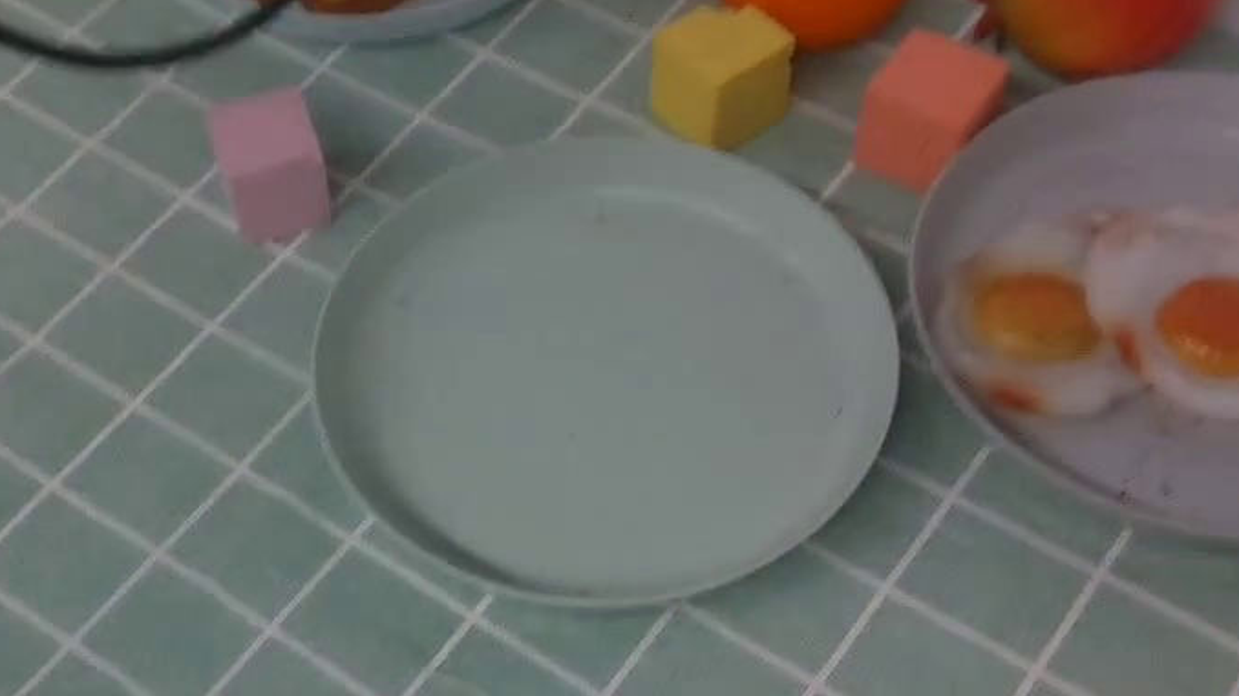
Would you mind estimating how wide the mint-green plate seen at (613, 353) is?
18.5 centimeters
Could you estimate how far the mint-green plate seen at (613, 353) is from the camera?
55.0 centimeters
